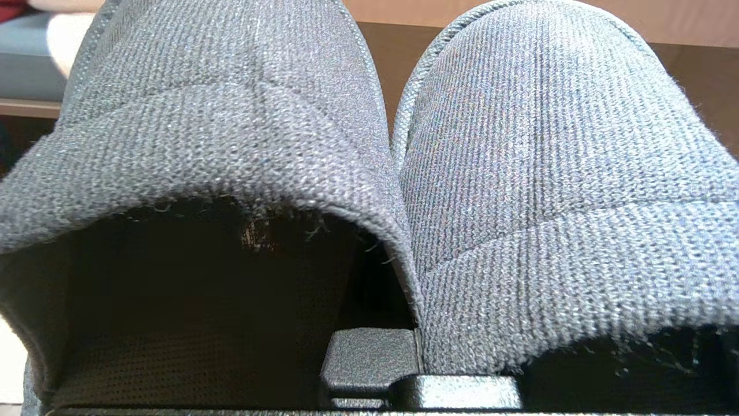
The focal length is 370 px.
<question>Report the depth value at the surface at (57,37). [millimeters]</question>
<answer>591</answer>
